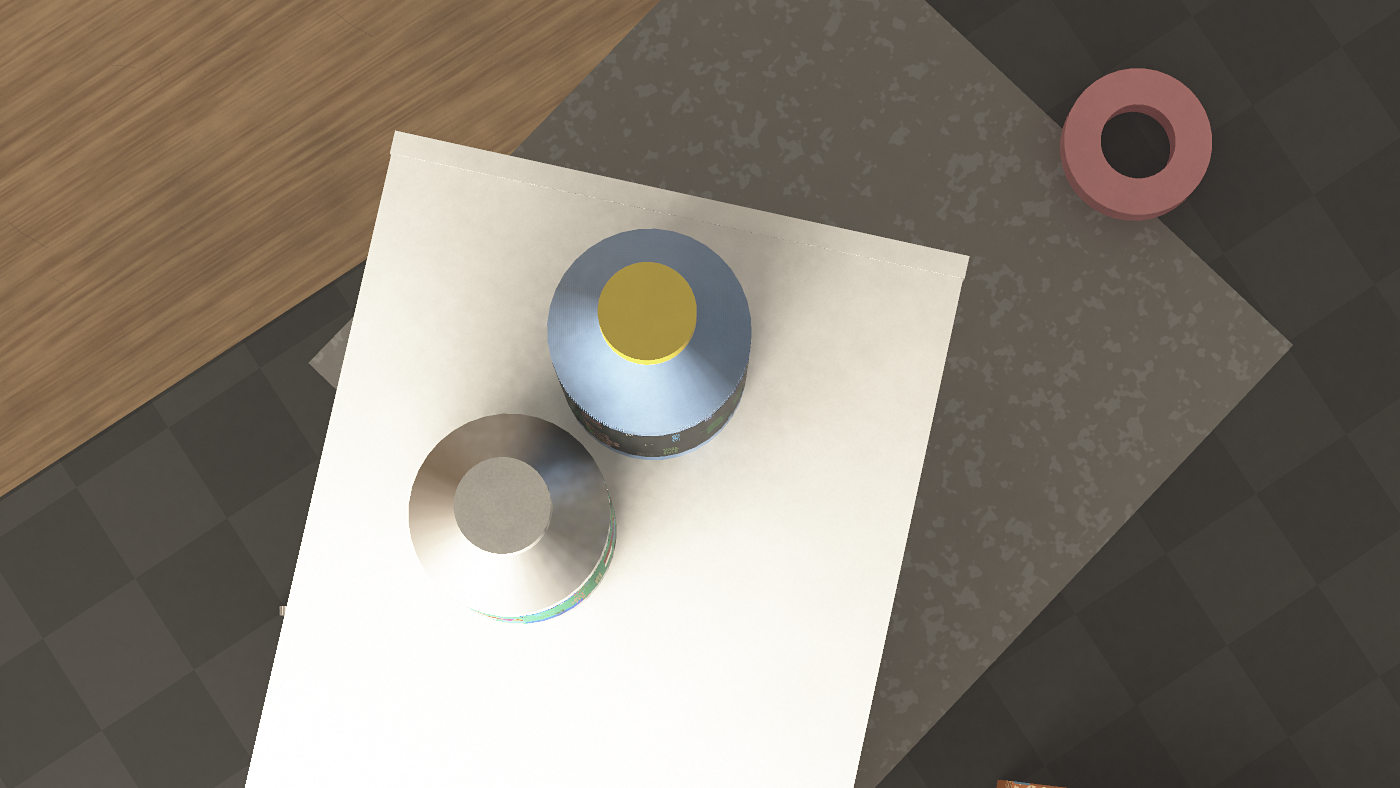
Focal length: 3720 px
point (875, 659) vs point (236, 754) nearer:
Point (875, 659).
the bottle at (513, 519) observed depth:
1.15 metres.
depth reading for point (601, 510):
1.18 metres.
